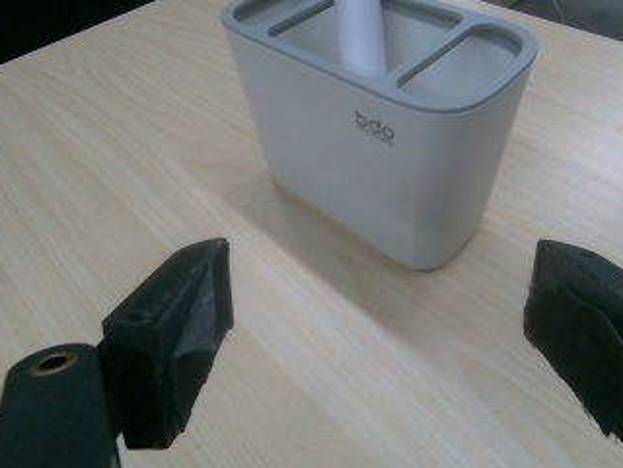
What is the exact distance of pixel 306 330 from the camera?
228 mm

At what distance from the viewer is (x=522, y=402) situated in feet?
0.628

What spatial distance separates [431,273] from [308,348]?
3.19 inches

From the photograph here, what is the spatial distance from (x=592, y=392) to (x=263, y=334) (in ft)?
0.578

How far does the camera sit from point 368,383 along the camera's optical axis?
20.7 cm

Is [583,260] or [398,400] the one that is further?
[398,400]

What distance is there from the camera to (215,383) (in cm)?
21.7

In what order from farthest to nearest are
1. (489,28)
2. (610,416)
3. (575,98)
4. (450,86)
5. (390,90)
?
(575,98) → (450,86) → (489,28) → (390,90) → (610,416)

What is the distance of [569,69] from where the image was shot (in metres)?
0.345

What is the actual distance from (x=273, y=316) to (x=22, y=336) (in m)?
0.143

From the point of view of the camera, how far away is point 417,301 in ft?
0.757

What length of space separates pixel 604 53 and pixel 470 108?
0.310m

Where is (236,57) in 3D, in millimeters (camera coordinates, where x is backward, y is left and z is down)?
(-220, 38, -91)

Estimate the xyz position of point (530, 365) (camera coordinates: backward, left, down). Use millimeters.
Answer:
(-201, -108, 65)

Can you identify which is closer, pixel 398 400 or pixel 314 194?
pixel 398 400

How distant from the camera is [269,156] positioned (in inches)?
10.83

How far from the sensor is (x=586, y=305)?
0.246ft

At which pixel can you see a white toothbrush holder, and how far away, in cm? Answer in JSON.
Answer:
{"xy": [386, 147], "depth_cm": 17.6}
